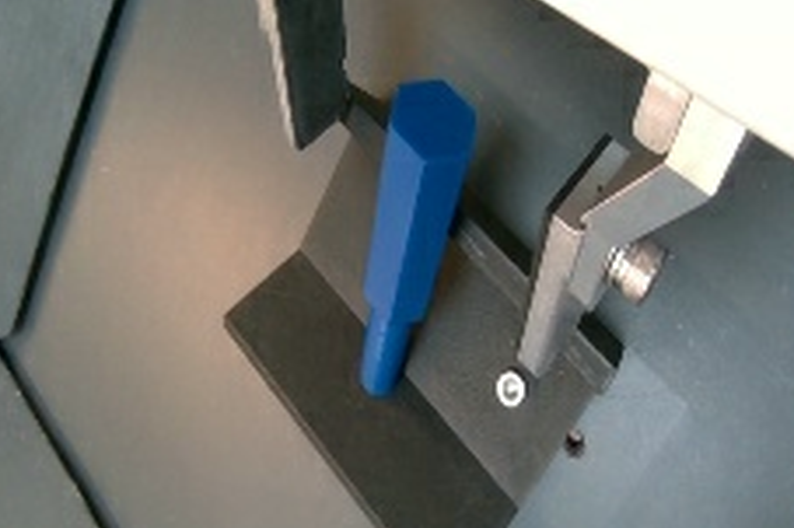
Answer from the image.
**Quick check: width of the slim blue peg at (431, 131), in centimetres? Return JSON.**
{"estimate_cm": 2.0}

